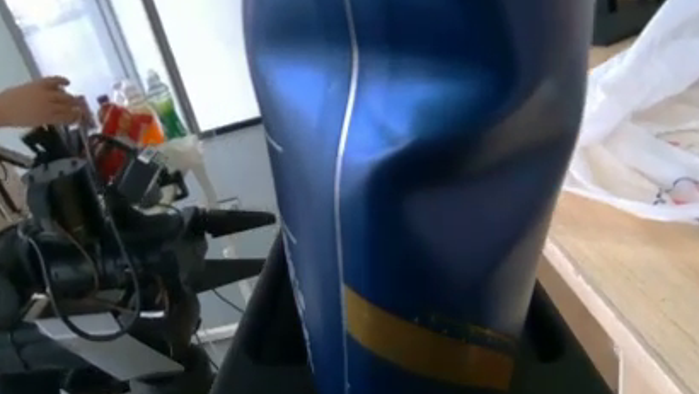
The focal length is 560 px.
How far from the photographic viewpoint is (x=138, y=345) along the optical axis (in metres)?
0.562

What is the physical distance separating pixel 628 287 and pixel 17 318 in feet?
1.961

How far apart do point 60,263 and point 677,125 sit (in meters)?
0.614

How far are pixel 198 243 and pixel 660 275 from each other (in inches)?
16.35

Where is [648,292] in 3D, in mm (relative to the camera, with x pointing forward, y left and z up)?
(337, -182, -59)

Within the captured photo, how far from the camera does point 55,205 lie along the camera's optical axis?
1.716 feet

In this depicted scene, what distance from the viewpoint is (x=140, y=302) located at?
54.7cm

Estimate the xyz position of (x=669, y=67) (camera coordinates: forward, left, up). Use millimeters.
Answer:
(528, -301, 122)

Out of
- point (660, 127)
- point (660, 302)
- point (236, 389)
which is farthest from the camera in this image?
point (660, 127)

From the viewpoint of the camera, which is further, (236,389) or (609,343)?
(609,343)

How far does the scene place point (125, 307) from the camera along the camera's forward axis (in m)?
0.559

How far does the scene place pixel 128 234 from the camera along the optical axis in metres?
0.542

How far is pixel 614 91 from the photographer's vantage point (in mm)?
504

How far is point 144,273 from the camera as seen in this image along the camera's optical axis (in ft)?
1.781

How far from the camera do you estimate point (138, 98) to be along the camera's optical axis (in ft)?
5.556

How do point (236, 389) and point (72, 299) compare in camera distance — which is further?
point (72, 299)

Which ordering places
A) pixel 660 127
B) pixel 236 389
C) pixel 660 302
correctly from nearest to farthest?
pixel 236 389, pixel 660 302, pixel 660 127

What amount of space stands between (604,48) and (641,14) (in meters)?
0.126

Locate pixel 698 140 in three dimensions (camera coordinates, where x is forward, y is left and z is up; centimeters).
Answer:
(48.7, -30.4, 4.9)

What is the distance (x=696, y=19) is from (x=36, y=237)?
67.2cm

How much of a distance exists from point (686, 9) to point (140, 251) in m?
0.565

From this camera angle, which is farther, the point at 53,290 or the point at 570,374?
the point at 53,290

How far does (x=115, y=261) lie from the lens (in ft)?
1.809
